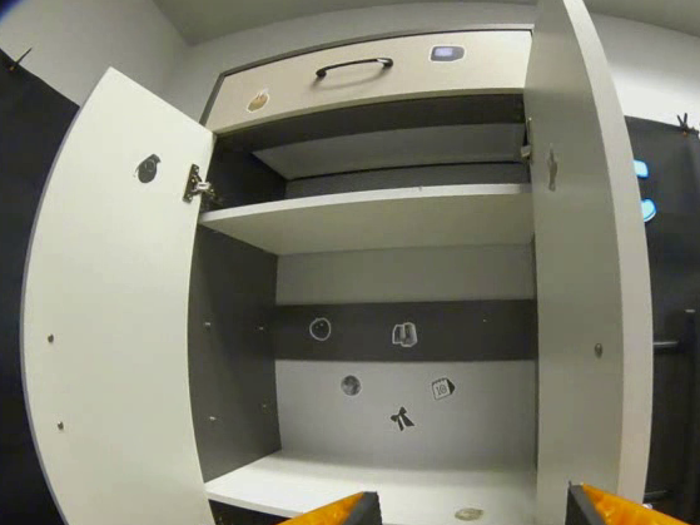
far object the spot at x=311, y=425 vs the spot at x=560, y=19 = the spot at x=311, y=425
measured depth of the spot at x=302, y=54 = 0.577 meters
d(the spot at x=169, y=321, the spot at x=311, y=425) = 0.400 meters
the spot at x=516, y=442 z distance from camera = 0.605 meters
the spot at x=185, y=296 camera range = 0.533 meters
